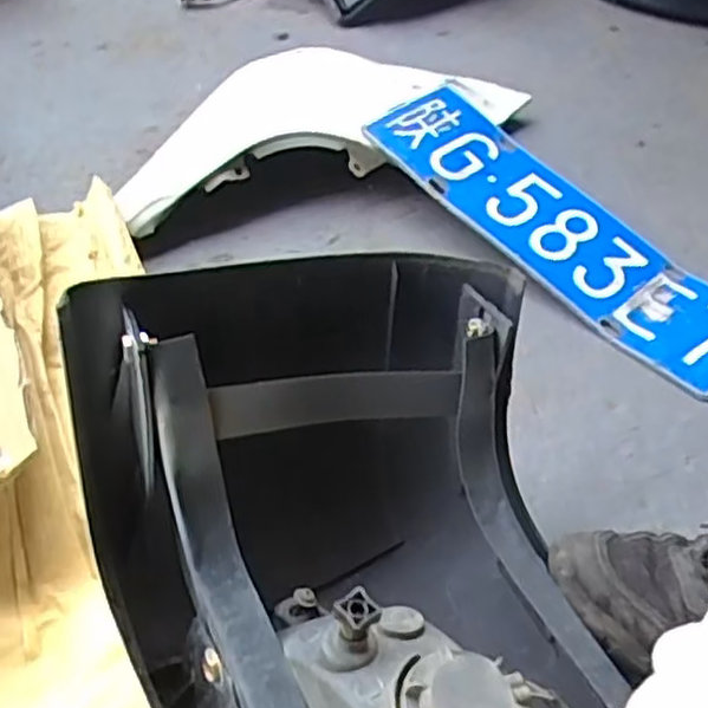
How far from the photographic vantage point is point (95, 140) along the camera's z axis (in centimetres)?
93.8

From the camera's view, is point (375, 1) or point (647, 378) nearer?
point (647, 378)

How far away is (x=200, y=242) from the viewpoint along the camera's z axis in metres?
0.80

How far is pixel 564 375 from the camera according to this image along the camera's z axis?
2.266 ft

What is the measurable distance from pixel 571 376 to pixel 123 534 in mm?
401

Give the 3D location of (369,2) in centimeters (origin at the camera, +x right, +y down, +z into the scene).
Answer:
(2.2, -50.0, 114.3)

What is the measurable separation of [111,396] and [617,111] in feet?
2.60

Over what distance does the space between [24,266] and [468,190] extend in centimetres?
43.2

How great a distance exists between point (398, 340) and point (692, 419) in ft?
0.96

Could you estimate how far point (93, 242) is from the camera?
747 mm

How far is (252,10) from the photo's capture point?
117.5 cm

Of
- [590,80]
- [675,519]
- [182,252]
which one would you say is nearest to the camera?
[675,519]

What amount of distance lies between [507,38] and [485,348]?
790 mm

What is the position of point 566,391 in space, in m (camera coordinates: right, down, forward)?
(0.183, 0.032, 0.680)

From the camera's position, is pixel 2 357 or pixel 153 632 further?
pixel 2 357

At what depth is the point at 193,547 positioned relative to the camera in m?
0.45

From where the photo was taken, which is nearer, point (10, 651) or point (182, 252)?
point (10, 651)

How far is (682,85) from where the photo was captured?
1.05 meters

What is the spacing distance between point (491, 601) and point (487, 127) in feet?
1.83

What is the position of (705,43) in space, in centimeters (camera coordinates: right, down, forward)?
(49.7, -44.0, 112.0)

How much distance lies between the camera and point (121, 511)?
1.529ft

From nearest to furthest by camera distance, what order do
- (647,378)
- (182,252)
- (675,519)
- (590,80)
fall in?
1. (675,519)
2. (647,378)
3. (182,252)
4. (590,80)

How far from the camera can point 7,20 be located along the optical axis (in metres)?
1.11
